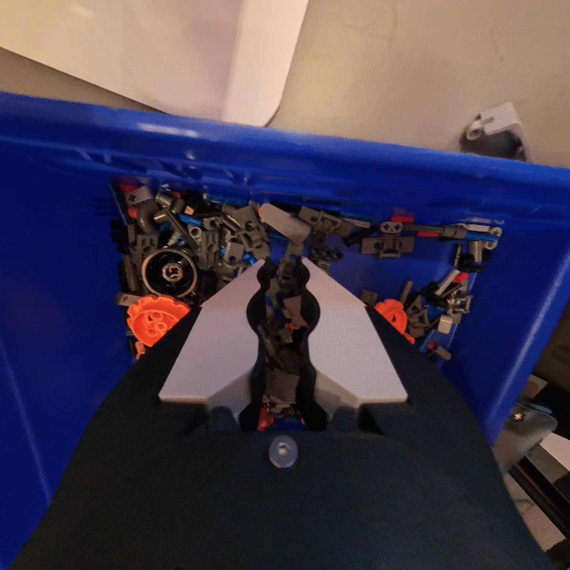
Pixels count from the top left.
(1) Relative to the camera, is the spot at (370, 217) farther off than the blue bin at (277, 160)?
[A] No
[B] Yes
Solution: B
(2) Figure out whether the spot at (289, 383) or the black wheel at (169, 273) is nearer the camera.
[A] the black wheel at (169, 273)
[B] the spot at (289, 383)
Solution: A
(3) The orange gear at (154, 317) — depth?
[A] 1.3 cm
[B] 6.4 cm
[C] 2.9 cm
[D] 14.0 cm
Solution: D
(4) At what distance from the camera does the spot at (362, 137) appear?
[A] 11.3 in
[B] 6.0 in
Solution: B
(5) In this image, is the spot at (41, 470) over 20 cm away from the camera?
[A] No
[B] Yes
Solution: A
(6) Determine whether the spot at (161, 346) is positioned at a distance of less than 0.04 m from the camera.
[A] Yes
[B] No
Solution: B
